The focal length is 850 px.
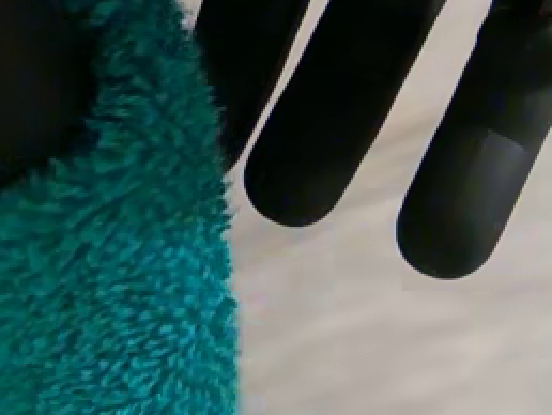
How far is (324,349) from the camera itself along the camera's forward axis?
56.9 cm

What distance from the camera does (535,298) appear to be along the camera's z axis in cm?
58.4

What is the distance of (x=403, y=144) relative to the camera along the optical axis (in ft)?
2.073

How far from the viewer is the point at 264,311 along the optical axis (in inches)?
22.90

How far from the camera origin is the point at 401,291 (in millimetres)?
585

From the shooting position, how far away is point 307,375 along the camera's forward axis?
56.3 centimetres
